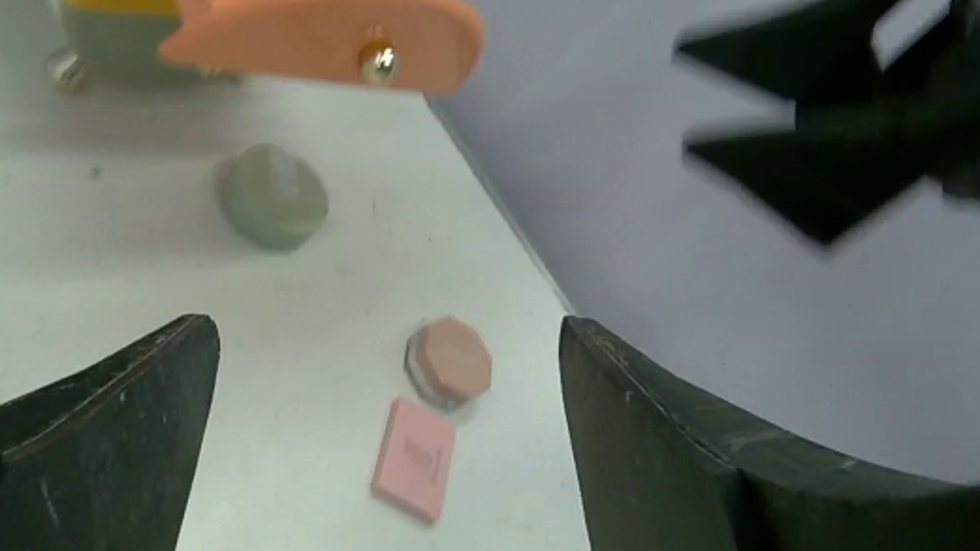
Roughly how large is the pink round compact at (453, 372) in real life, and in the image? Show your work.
Physical span: about 6.4 cm
Edge pixels: (429, 324), (468, 402)
Span in the image = sqrt((468 - 429)^2 + (402 - 324)^2) = 87 px
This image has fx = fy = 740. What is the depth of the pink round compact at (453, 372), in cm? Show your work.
Depth = focal length * physical span / span in the image = 740 * 6.4 / 87 = 54.4 cm
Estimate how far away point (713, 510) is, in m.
0.073
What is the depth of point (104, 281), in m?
0.442
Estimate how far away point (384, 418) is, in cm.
52.1
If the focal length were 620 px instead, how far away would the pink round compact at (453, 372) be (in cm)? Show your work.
Depth = focal length * physical span / span in the image = 620 * 6.4 / 87 = 45.6 cm
